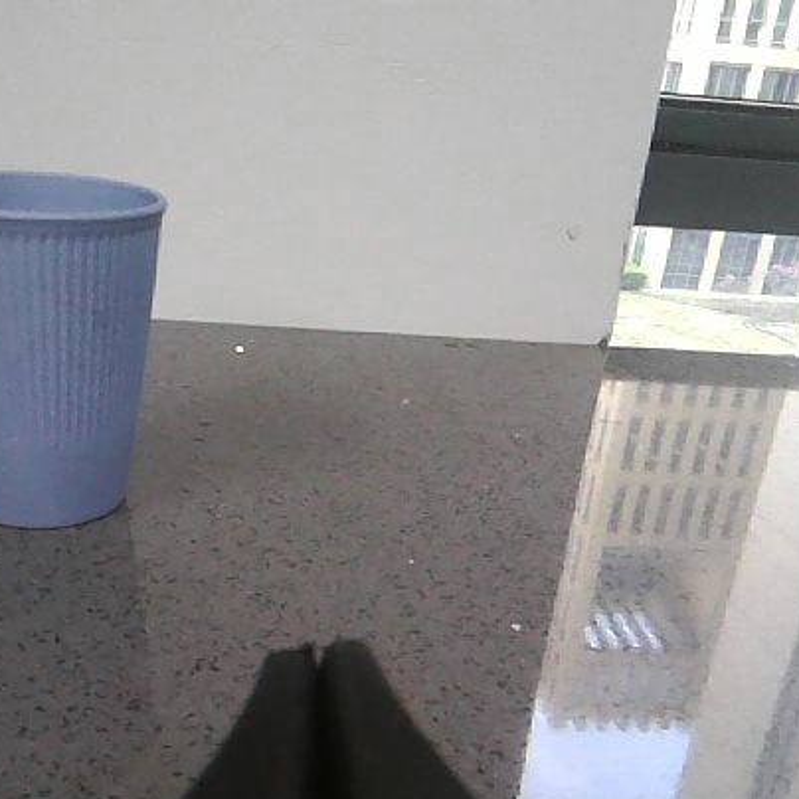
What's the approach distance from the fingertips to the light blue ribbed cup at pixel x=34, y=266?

0.185 m

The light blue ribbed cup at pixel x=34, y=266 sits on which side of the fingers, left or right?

left

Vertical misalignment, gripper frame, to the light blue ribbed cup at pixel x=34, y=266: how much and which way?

up: 0.023 m

